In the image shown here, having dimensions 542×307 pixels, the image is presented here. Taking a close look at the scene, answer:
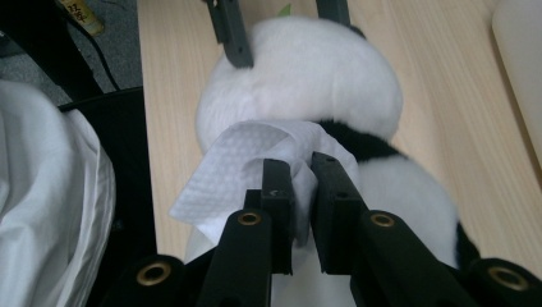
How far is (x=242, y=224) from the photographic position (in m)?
0.069

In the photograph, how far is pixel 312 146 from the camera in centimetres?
11.7

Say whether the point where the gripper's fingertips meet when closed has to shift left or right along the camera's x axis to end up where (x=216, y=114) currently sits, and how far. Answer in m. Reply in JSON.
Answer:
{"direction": "left", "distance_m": 0.040}

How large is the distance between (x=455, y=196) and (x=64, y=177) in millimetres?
366

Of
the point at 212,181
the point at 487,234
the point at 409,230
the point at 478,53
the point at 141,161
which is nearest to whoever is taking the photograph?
the point at 409,230

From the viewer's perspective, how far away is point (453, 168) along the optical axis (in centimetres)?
24.3

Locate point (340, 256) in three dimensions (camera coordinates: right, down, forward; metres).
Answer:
(0.020, 0.028, 0.077)

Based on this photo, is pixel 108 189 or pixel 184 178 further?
pixel 108 189

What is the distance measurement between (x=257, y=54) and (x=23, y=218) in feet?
0.818

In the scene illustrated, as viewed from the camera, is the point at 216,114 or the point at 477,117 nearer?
the point at 216,114

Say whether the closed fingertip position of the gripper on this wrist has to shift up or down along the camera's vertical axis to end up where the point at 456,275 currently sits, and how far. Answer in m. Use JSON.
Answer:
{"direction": "down", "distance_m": 0.018}

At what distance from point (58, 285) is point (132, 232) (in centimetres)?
8.2

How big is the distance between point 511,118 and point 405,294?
295 millimetres

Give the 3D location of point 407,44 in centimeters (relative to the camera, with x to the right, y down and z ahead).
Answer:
(14.0, -11.3, 28.1)

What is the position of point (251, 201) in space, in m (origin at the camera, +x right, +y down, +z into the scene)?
(-0.006, 0.015, 0.086)

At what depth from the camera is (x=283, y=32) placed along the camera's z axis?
0.547 ft

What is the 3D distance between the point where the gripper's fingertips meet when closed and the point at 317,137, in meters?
0.023

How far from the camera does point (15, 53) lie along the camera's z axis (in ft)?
3.504

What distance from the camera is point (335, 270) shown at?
78 millimetres

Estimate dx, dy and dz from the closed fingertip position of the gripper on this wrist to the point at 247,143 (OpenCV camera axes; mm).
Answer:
(-19, -13, 10)

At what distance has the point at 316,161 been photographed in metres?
0.101

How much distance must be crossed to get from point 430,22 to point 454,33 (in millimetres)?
27

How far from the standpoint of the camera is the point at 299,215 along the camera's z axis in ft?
0.295

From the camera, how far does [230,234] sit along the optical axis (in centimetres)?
6.5

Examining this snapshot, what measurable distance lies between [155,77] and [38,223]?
16.7 centimetres

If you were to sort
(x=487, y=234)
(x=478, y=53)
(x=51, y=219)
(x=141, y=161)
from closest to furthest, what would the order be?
1. (x=487, y=234)
2. (x=51, y=219)
3. (x=478, y=53)
4. (x=141, y=161)

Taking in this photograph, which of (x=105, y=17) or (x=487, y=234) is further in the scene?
(x=105, y=17)
